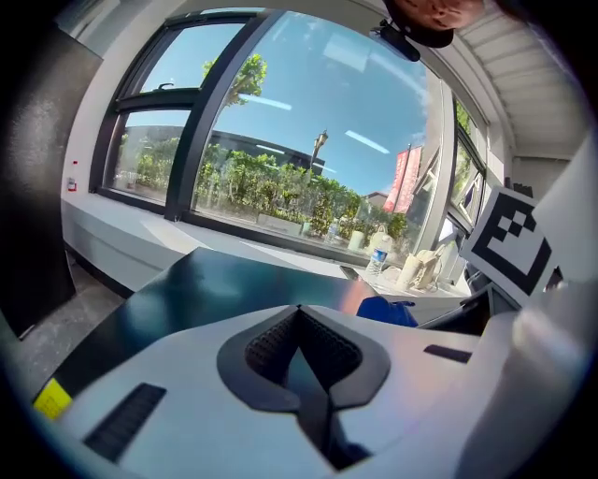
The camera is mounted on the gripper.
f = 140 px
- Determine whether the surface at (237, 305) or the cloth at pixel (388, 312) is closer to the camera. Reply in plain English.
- It's the cloth at pixel (388, 312).
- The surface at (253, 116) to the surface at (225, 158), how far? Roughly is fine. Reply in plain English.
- They're about 280 mm apart.
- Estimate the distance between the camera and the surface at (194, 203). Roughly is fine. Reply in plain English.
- It's about 686 mm away.
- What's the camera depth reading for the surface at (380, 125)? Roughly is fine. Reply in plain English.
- Maybe 725 mm.
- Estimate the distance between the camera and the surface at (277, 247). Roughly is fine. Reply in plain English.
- I'd say 720 mm.
